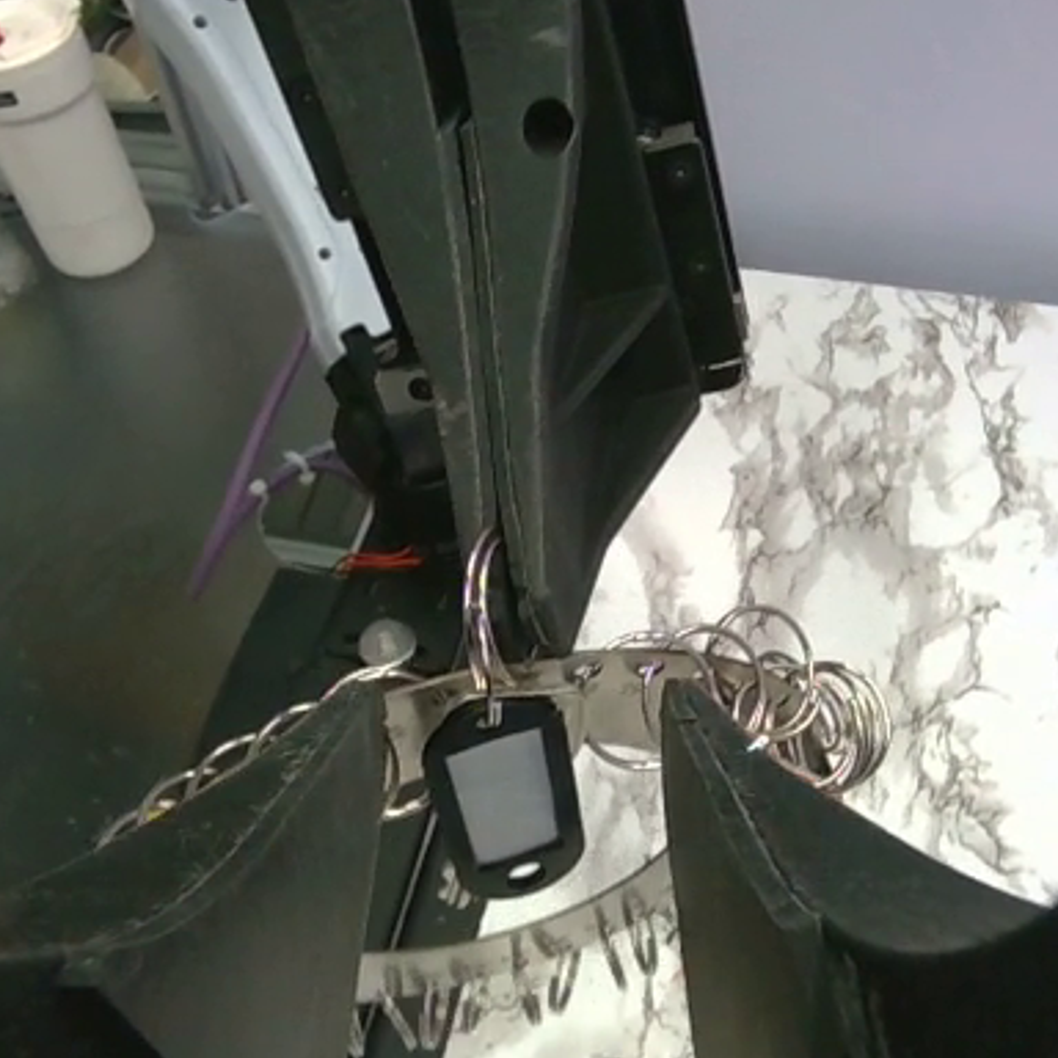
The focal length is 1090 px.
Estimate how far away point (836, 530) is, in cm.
59.9
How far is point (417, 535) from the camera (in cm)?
58.1
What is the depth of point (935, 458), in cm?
62.7
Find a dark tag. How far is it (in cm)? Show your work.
Pixel: (497, 770)
Opposite edges: (437, 809), (575, 782)
Apparent span = √((575 - 437)² + (809 - 782)²) = 141 px
Physical span ≈ 2.1 cm
Distance from the camera = focal length · physical span / apparent span = 1090 · 2.1 / 141 = 16.2 cm
